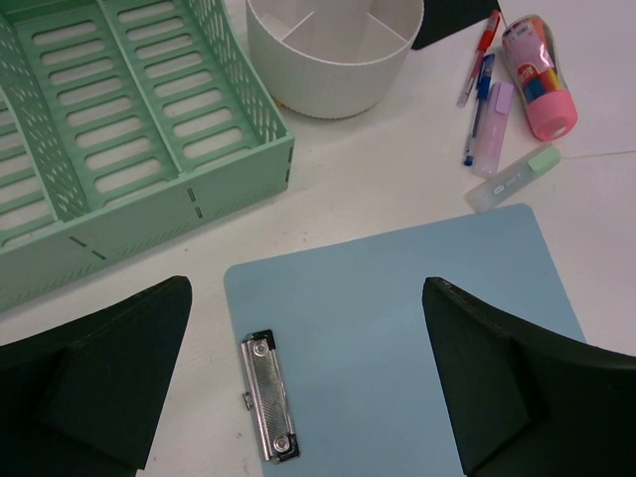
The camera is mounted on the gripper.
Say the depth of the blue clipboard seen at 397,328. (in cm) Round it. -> 33
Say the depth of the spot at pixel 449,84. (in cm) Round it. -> 42
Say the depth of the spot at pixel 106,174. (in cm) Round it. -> 34
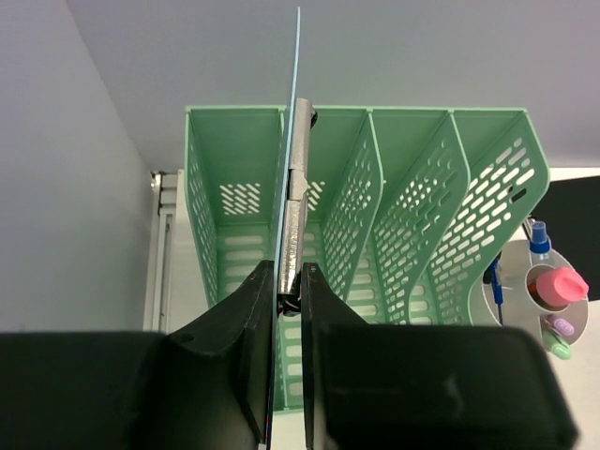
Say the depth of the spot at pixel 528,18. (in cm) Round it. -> 39
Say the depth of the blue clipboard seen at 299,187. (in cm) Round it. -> 14
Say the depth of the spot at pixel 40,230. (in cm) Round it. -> 29
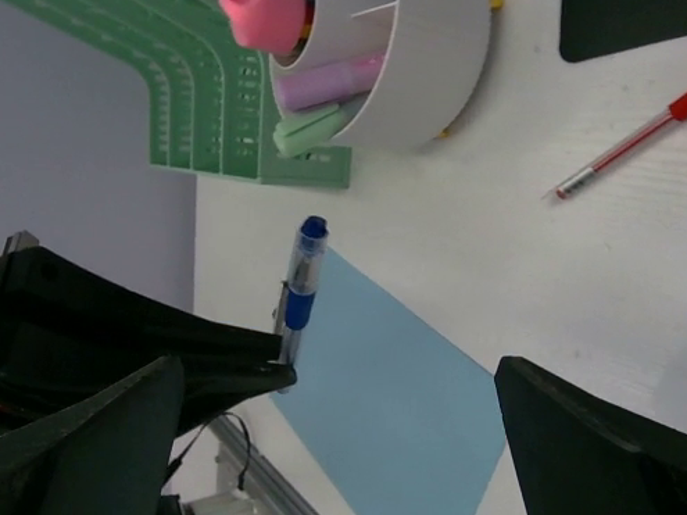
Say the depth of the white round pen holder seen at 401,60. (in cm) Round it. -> 31
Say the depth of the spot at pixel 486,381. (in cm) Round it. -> 37
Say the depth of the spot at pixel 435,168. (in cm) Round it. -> 41
